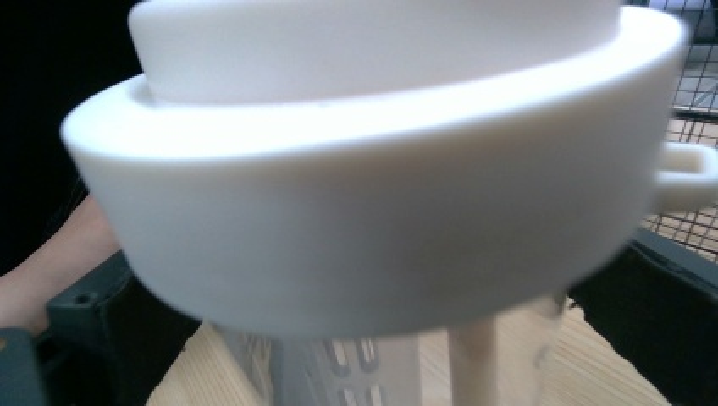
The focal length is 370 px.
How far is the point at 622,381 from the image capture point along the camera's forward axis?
170 mm

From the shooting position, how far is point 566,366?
17.9 centimetres

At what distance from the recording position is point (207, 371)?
0.217 meters

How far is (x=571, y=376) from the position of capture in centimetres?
17.5

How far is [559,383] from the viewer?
0.569ft

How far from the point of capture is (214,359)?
0.224 m

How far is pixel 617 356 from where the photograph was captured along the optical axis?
0.181 meters

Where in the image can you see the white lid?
[381,170]
